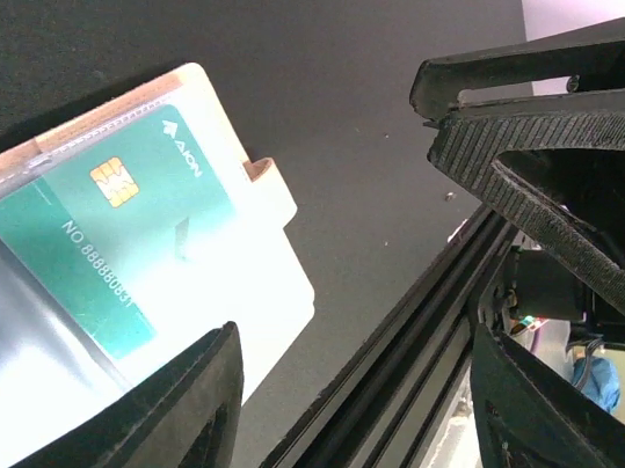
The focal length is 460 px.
Input: is the teal card over 9 centimetres wide
Output: No.
